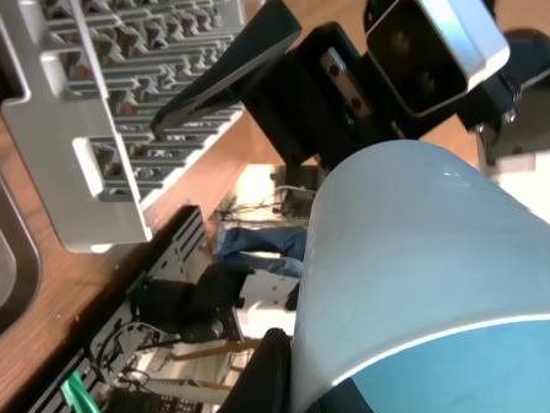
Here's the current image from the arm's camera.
### Estimate how far from the lens pixel (252, 390) is. (in inches) Format: JSON
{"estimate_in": 2.6}

### Is pixel (419, 79) more than 10 inches from where the picture was taken? Format: JSON
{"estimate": false}

### What's the distance to pixel (45, 117) from the camera position, in inches? Format: JSON
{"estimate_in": 13.4}

### Compare the depth of pixel (421, 66) and pixel (163, 12). Which is farther? Format: JSON
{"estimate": "pixel (163, 12)"}

### I'd like to know the distance between pixel (252, 390) and pixel (419, 79). (in inches) Format: JSON
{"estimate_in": 5.7}

